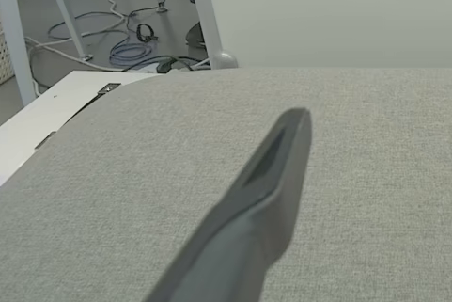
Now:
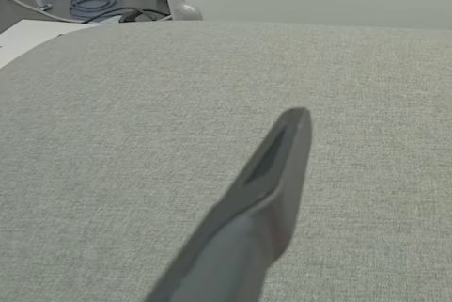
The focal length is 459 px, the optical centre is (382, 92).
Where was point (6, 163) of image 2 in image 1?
[100, 192]
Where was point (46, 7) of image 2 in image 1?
[87, 57]
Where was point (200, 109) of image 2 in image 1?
[254, 144]
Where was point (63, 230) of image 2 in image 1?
[155, 243]
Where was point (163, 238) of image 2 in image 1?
hidden
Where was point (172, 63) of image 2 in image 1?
[226, 106]
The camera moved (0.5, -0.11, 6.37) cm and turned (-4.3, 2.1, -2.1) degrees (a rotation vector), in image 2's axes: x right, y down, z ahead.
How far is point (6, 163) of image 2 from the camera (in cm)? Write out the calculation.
In image 1: (100, 192)
Lens distortion: too large to triangulate
Depth ≈ 28.5 cm
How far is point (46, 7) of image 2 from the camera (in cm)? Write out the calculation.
In image 1: (87, 57)
Lens distortion: too large to triangulate
Depth ≈ 124.6 cm
